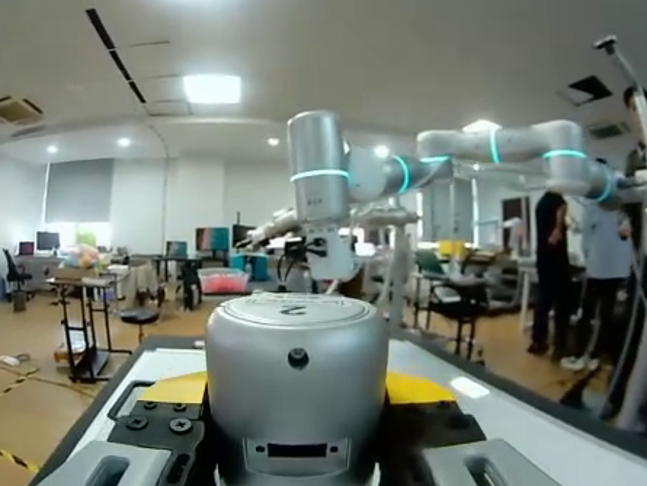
The spot at pixel (429, 53) appears at a camera distance of 7.4 ft.
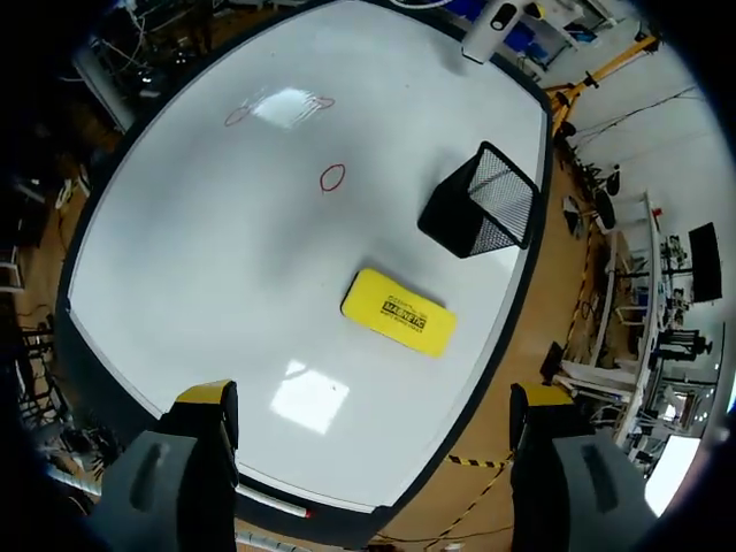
The spot at pixel (340, 98) appears at a camera distance of 0.8 ft.
